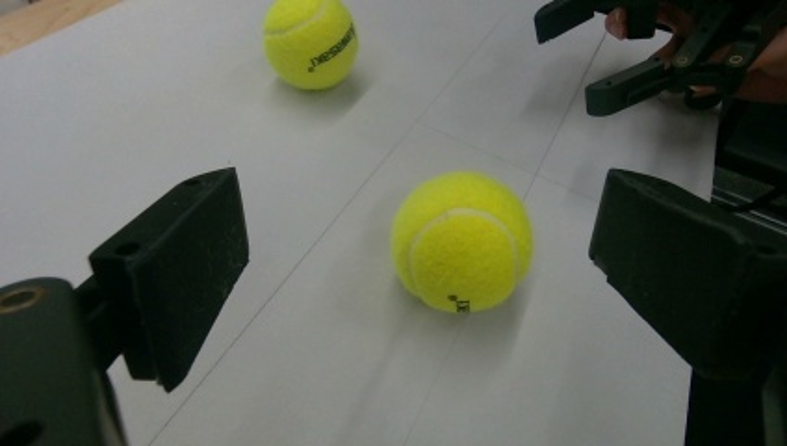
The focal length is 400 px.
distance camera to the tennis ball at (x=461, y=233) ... 0.17m
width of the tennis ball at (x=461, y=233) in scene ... 0.06m
